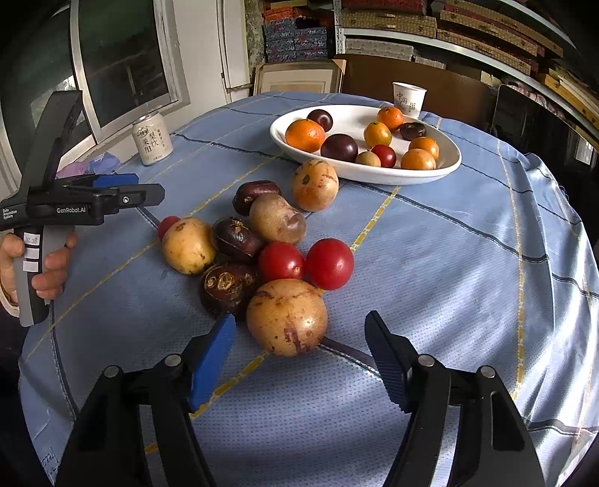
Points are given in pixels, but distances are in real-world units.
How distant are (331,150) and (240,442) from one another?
0.827 ft

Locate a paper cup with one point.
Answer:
(408, 98)

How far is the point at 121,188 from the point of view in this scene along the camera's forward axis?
0.130 meters

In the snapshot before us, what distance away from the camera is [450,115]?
2.805 feet

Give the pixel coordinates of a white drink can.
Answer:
[152,141]

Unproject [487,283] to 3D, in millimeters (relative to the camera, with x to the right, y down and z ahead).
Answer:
(153, 23, 143)

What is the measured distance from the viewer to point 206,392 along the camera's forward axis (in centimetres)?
6.8

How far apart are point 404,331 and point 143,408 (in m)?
0.173

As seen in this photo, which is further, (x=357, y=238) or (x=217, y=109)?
(x=217, y=109)

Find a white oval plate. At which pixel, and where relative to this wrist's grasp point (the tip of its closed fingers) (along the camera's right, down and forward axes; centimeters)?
(285, 144), offset (-1.8, -15.3, 9.3)

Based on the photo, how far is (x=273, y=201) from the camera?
6.06 inches

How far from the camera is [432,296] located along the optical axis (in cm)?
14.2

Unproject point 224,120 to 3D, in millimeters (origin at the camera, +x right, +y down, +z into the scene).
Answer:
(-173, -304, 435)

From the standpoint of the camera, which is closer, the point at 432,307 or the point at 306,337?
the point at 306,337

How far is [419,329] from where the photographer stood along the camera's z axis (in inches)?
5.05

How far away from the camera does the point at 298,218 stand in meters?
0.156

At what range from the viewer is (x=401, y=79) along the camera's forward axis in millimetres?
883

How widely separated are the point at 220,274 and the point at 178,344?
0.183 feet

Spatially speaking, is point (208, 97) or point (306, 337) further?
point (208, 97)

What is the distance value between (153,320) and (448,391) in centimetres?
17.8
